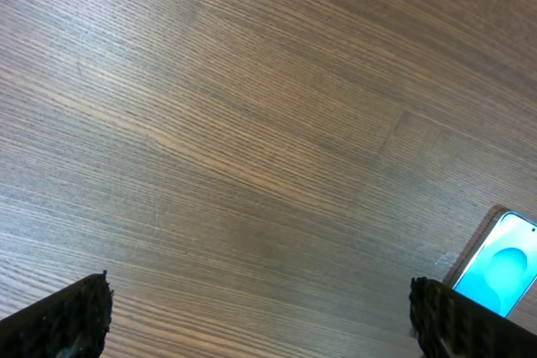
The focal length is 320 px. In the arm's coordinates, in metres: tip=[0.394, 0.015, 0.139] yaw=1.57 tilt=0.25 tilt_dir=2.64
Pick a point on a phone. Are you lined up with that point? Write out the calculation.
Phone: at (517, 249)
Spot straight below the gripper: (240, 177)
Offset right in the image ≈ 0.243 m
Offset up in the image ≈ -0.068 m
Image right, in the arm's axes = (cos(yaw), sin(yaw)) = (cos(1.57), sin(1.57)) = (0.001, 1.000)
Image up, in the arm's axes = (-sin(yaw), cos(yaw)) = (-1.000, 0.001)
Move = offset right * image right + offset up * image up = 0.243 * (0.001, 1.000) + (-0.068) * (-1.000, 0.001) = (0.068, 0.243) m
Goal = tip + move = (0.394, 0.015) + (0.068, 0.243) = (0.462, 0.258) m
Distance to move = sqrt(0.068^2 + 0.243^2) = 0.252 m
Lined up (within 0.02 m)? 0.252 >= 0.02, so no
